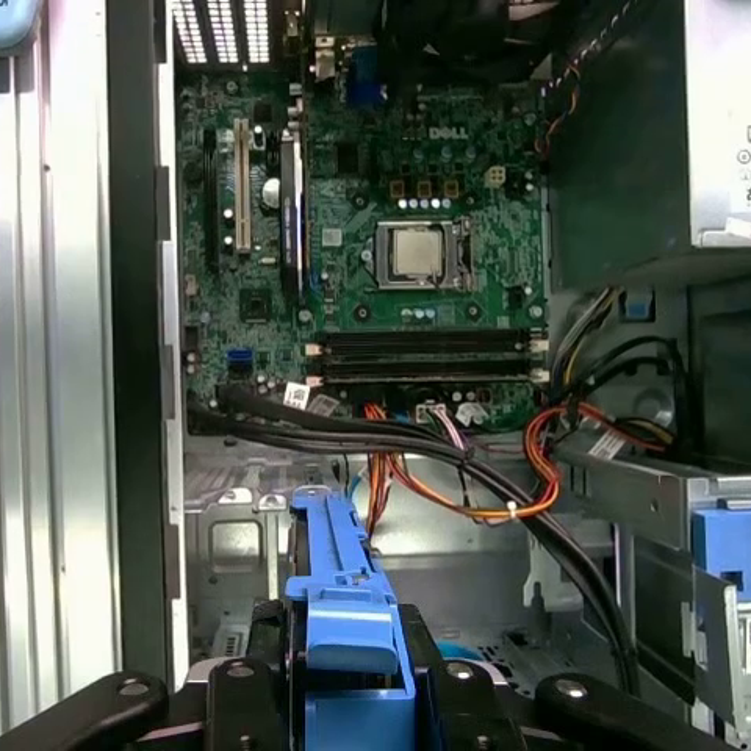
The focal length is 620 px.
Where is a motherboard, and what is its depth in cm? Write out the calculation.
Position in the image: (362, 257)
Edge pixels: (361, 85), (361, 402)
Span in pixels = 402 - 85 = 317 px
Real span ~ 20.9 cm
Depth = focal length * real span / span in pixels = 620 * 20.9 / 317 = 40.9 cm
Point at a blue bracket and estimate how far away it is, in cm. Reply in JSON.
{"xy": [352, 610], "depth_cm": 12.2}
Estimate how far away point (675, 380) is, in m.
0.429
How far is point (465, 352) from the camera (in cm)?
41.0
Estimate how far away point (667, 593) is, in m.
0.298
